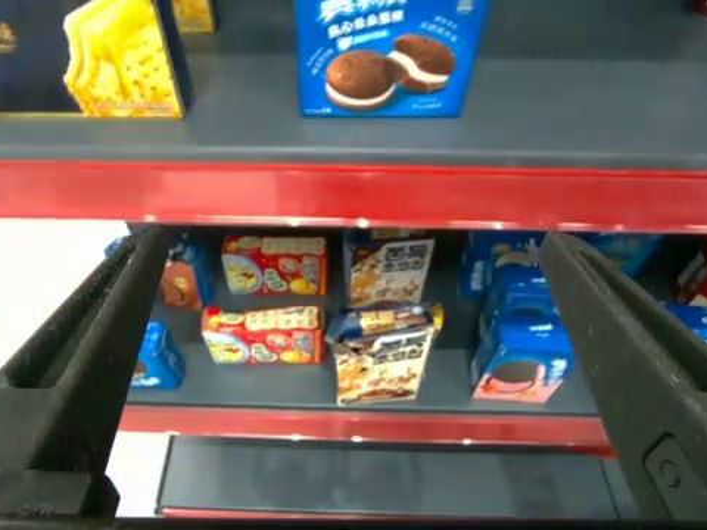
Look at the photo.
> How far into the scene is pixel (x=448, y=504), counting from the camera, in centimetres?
Its depth is about 85.8 cm.
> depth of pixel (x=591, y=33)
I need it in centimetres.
Around 39.9 cm.
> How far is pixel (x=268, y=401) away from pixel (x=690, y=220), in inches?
It's about 18.2 in.
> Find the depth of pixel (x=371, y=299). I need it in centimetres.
It's about 63.9 cm away.
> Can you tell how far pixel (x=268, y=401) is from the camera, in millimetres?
590 mm or so.
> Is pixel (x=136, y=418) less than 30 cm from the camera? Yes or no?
no
